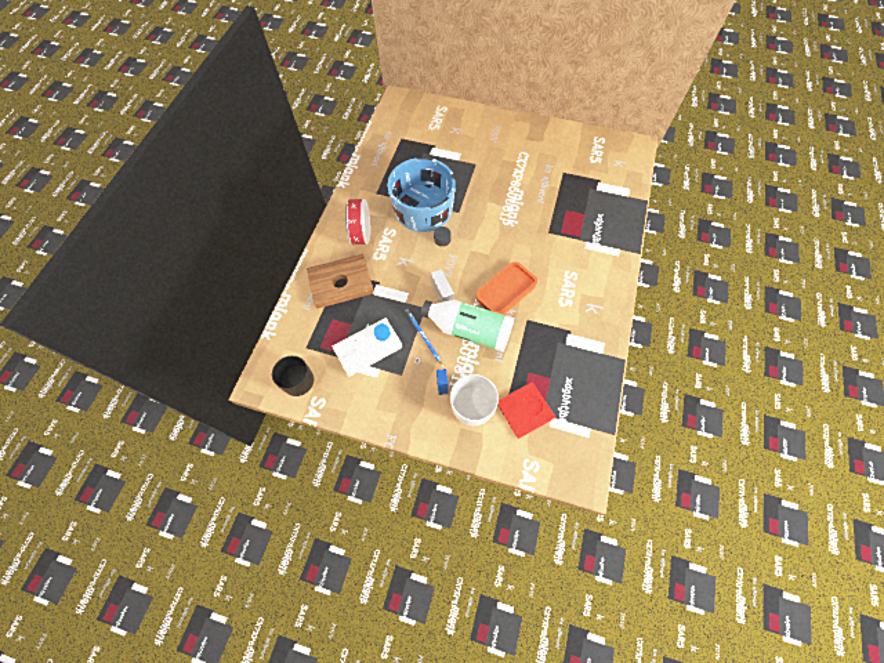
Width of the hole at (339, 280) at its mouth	0.03 m
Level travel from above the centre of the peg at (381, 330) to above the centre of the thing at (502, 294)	0.24 m
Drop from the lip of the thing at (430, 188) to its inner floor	0.07 m
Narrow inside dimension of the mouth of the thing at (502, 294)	0.05 m
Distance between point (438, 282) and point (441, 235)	0.12 m
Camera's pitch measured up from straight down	25°
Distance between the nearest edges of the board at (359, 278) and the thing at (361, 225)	0.02 m
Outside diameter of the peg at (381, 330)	0.03 m
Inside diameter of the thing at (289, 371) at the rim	0.05 m
